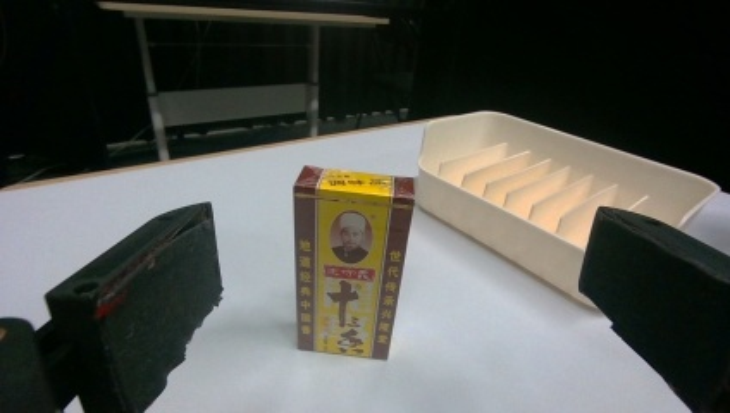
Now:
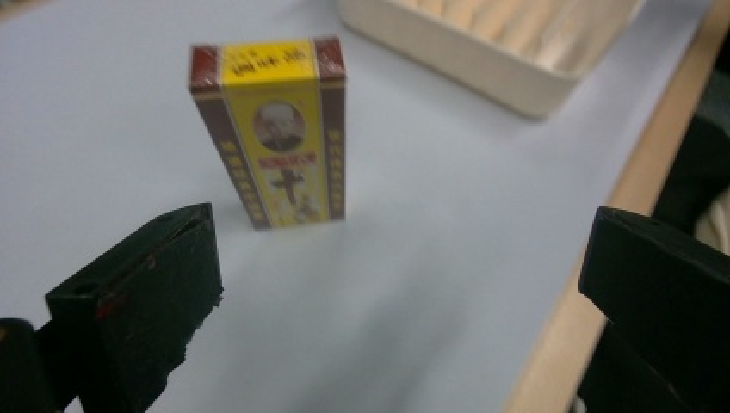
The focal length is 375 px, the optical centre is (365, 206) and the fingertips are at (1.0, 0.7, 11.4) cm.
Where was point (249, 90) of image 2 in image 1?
[337, 196]
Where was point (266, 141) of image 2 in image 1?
[336, 247]
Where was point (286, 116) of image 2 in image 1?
[359, 226]
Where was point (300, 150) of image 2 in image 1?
[362, 264]
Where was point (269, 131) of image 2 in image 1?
[341, 238]
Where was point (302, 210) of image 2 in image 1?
[347, 335]
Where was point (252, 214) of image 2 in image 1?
[301, 326]
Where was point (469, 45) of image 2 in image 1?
[526, 231]
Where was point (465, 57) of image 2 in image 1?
[523, 241]
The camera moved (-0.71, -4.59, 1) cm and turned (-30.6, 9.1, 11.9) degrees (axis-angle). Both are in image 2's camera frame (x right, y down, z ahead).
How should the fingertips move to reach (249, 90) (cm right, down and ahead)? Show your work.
In image 1: (337, 196)
Lens distortion: small
Without the rotation = (337, 196) rotated by (30.6, -9.1, -11.9) degrees = (238, -17)
Shift in y = -17 - 90 = -107 px
Pixels from centre = -17 - 206 = -223 px
Depth = (focal length * move down - pixels from centre * move ahead) / shift = (375 * (-4.59) - (-223) * 1) / (-107) = (-1721.25 - (-223)) / (-107) = -1498.25 / (-107) = 14.0 cm
Right of the camera = (x - centre x) * depth / focal length = (249 - 365) * 14.0 / 375 = -4.3 cm
Down from the camera = (y - centre y) * depth / focal length = (90 - 206) * 14.0 / 375 = -4.3 cm
From the fingertips = (right, down, depth) - fingertips = (-4.3, -4.3, 14.0) - (1.0, 0.7, 11.4) = (-5.3, -5.0, 2.6) cm
Between the fingers? no
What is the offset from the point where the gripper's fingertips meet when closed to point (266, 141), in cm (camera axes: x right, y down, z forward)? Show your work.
In image 1: (336, 247)
Lens distortion: small
Without the rotation = (336, 247) rotated by (30.6, -9.1, -11.9) degrees = (256, 49)
Shift in y = 49 - 141 = -92 px
Pixels from centre = 49 - 206 = -157 px
Depth = (focal length * move down - pixels from centre * move ahead) / shift = (375 * (-4.59) - (-157) * 1) / (-92) = (-1721.25 - (-157)) / (-92) = -1564.25 / (-92) = 17.0 cm
Right of the camera = (x - centre x) * depth / focal length = (266 - 365) * 17.0 / 375 = -4.5 cm
Down from the camera = (y - centre y) * depth / focal length = (141 - 206) * 17.0 / 375 = -2.9 cm
From the fingertips = (right, down, depth) - fingertips = (-4.5, -2.9, 17.0) - (1.0, 0.7, 11.4) = (-5.5, -3.6, 5.6) cm
Between the fingers? no
